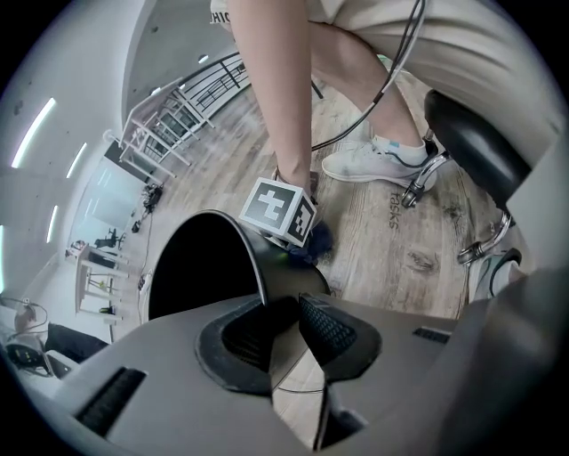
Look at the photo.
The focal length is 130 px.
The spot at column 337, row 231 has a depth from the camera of 323 mm.
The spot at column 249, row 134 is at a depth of 781 mm.
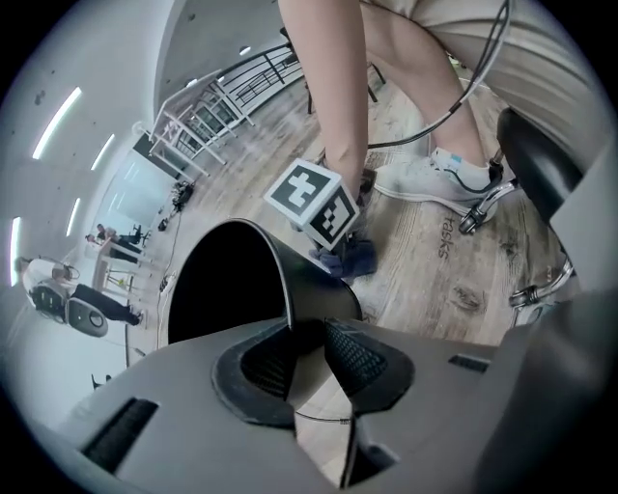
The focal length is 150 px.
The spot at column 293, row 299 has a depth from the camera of 95 mm.
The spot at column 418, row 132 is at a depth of 375 mm.
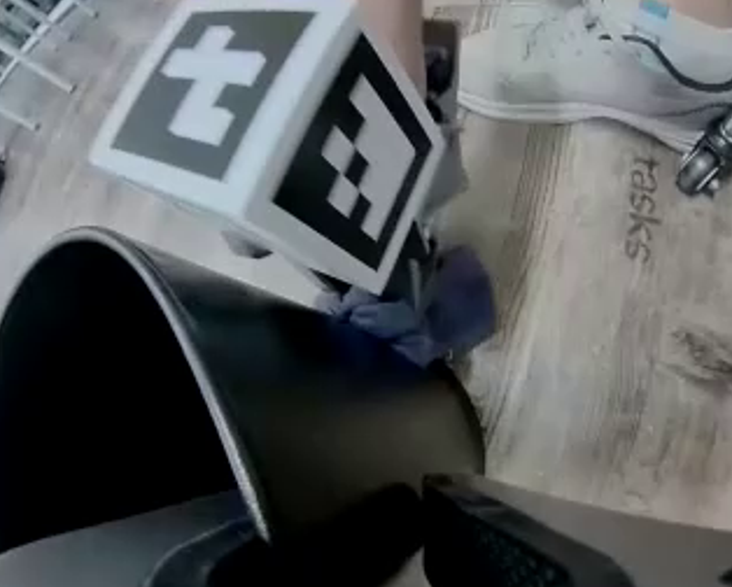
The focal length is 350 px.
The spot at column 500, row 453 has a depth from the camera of 256 mm.
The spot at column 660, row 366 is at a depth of 221 mm.
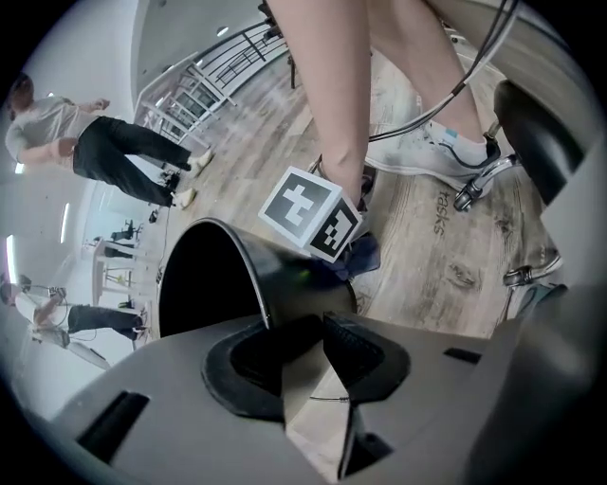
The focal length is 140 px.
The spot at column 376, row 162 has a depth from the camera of 303 mm.
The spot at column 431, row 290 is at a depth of 210 mm.
